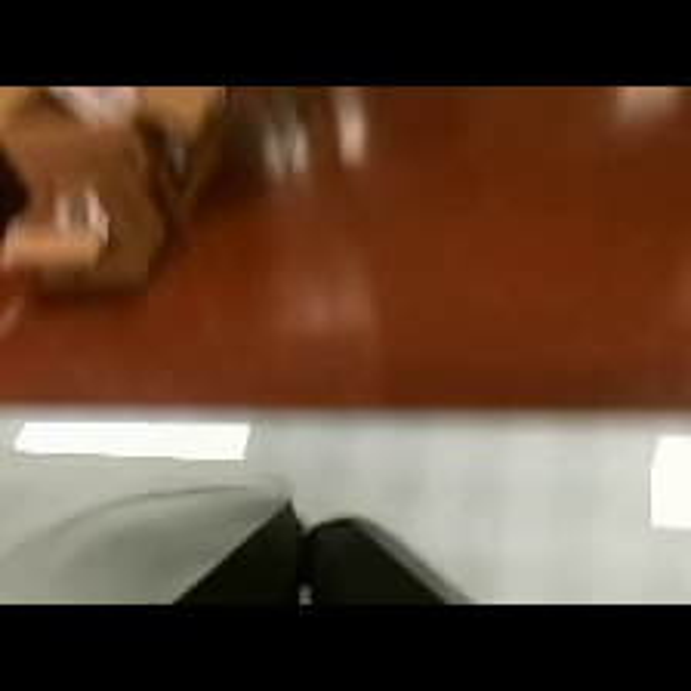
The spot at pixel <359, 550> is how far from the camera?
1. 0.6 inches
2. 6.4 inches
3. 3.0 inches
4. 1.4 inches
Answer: 2
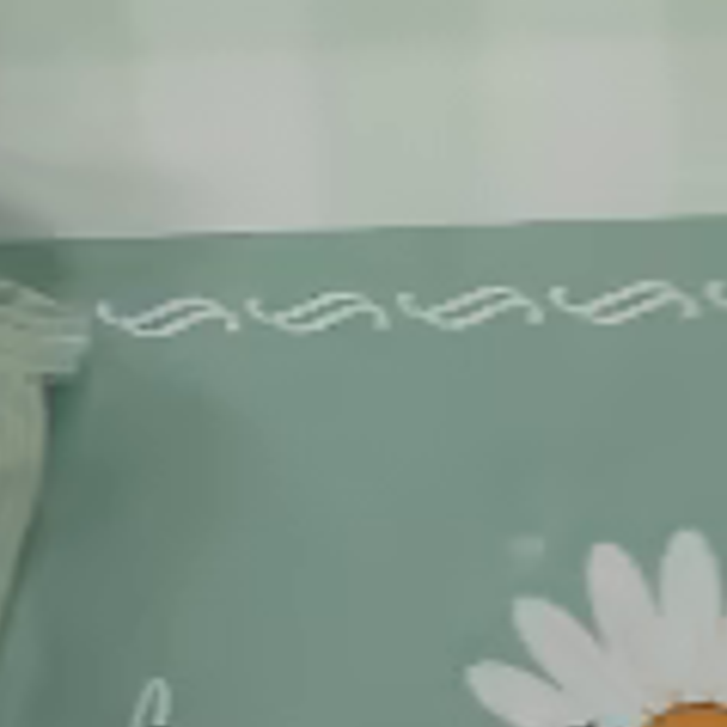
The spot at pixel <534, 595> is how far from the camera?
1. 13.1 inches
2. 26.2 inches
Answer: 1
